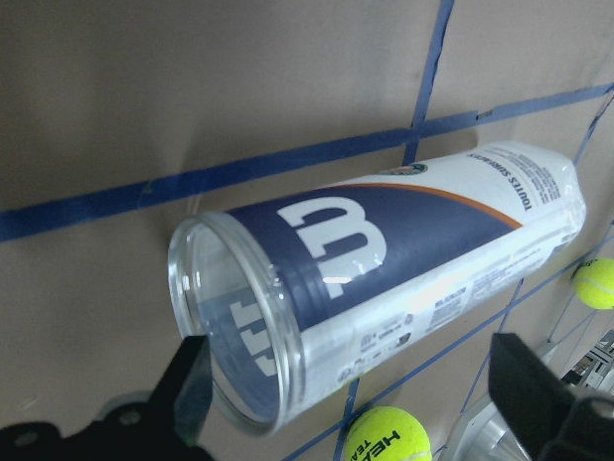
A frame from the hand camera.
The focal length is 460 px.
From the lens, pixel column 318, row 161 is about 0.195m away.
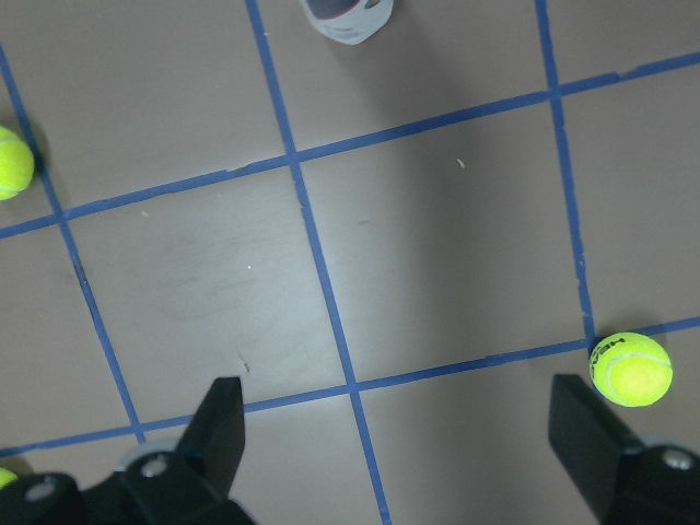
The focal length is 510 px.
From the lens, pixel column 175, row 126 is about 0.475m away.
